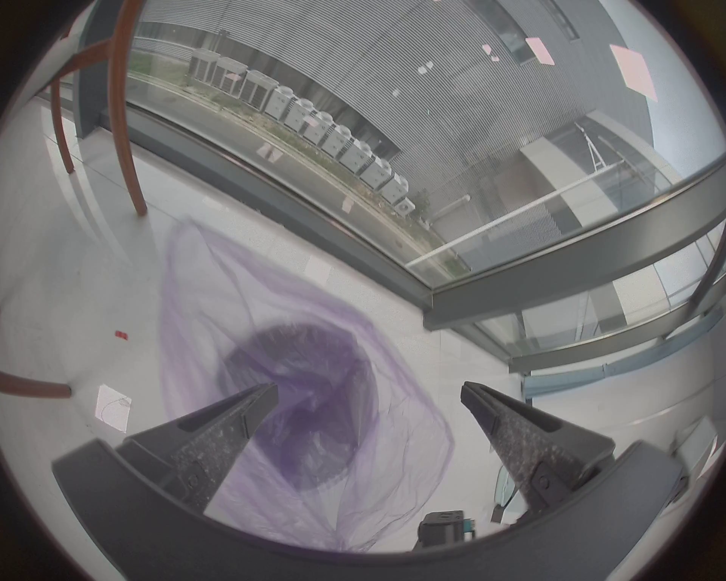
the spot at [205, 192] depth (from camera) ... 39 cm.
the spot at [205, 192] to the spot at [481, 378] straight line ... 154 cm.
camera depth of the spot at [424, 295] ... 76 cm.
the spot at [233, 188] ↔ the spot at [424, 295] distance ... 73 cm.
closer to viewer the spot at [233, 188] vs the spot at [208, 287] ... The spot at [208, 287].
